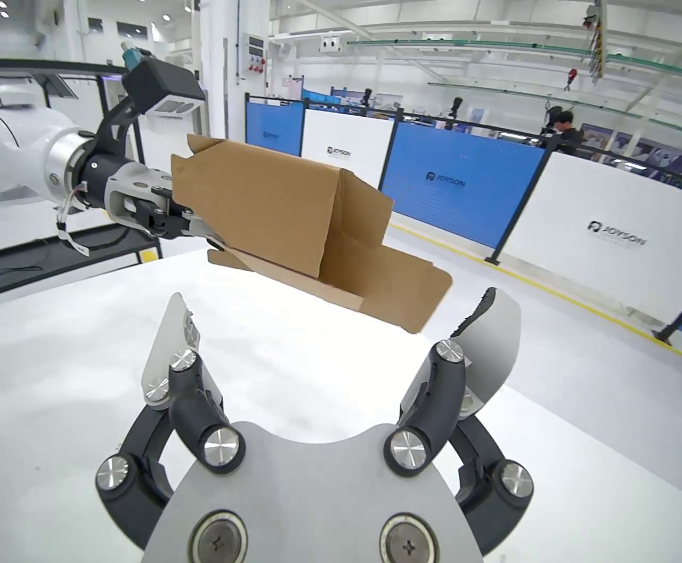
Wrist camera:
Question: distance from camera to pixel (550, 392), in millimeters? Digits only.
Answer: 1213

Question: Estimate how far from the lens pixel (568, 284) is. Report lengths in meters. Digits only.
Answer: 2.117

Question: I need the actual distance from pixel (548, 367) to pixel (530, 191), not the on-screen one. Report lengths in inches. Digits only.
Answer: 60.9

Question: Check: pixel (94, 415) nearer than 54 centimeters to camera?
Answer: yes

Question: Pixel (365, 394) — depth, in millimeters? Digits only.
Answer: 349

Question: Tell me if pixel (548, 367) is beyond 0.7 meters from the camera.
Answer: yes

